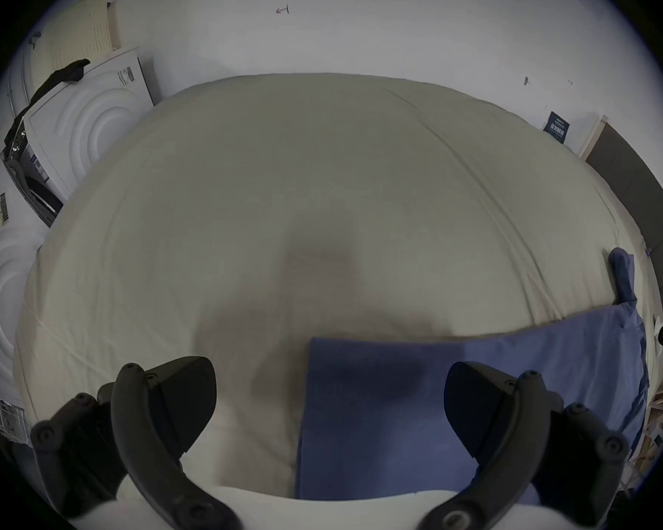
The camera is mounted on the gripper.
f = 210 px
**Question:** Which of these is closer to the viewer: the point at <451, 182> or the point at <309, 418>?
**Answer:** The point at <309, 418> is nearer the lens.

**Question:** Estimate the camera's range to the point at <200, 131>. Give it in cm.
**Answer:** Close to 26.2 cm.

**Question:** Please tell me the depth of the point at <451, 177> as seen from the camera. Give it in cm.
**Answer:** Its depth is about 19.4 cm.

